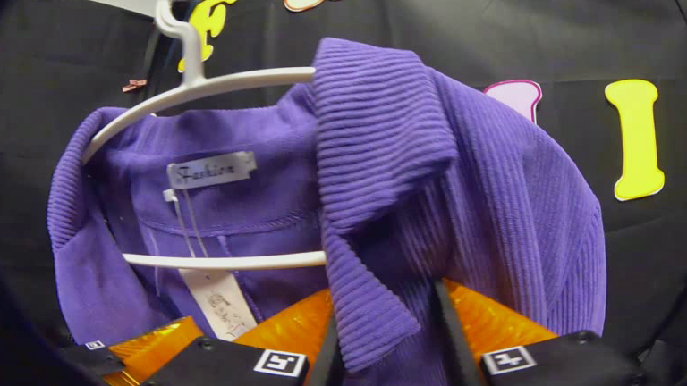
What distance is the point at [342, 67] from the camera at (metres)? 0.095 metres
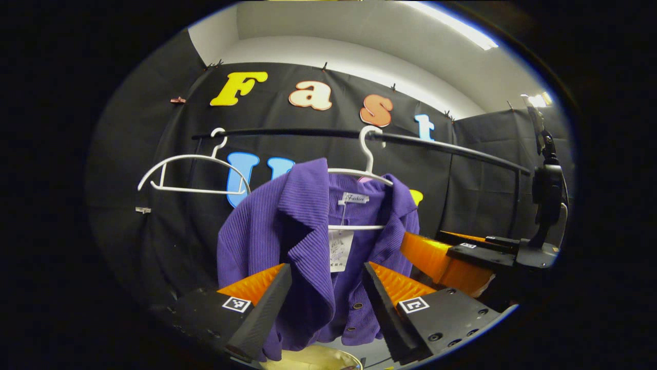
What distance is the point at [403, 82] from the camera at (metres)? 1.089 metres
